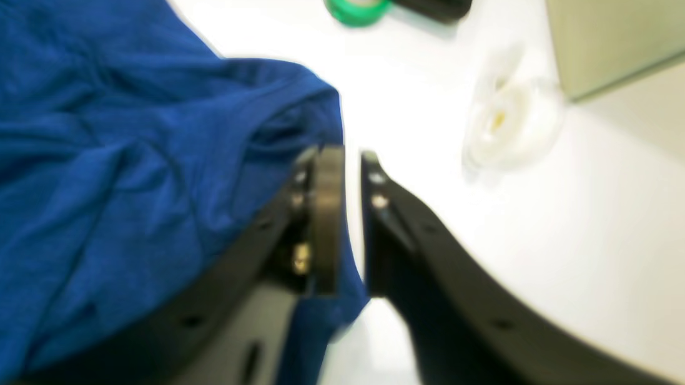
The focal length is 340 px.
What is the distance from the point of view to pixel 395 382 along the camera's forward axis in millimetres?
234

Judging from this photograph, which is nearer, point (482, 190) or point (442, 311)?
point (442, 311)

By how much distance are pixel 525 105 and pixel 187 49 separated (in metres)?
0.219

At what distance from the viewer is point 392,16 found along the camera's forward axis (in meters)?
0.255

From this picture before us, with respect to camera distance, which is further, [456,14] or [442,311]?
[456,14]

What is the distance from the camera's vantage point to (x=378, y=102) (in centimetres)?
24.6

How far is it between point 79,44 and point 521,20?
12.09 inches

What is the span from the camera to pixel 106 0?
0.634 feet

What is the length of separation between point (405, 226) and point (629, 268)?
0.307m

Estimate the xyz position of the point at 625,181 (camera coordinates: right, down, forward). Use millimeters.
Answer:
(243, -10, 290)

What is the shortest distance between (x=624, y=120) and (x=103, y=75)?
15.37 inches

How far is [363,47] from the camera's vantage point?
0.247m

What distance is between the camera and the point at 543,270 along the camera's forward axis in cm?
26.5

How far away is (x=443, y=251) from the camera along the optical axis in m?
0.074

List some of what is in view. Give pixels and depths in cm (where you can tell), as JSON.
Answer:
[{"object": "clear tape roll", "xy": [517, 122]}, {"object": "green tape roll", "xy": [353, 3], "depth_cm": 24.1}]

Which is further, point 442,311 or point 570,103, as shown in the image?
point 570,103

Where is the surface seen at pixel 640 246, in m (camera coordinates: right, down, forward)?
(0.256, 0.047, 0.288)

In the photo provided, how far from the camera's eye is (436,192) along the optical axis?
25.0cm
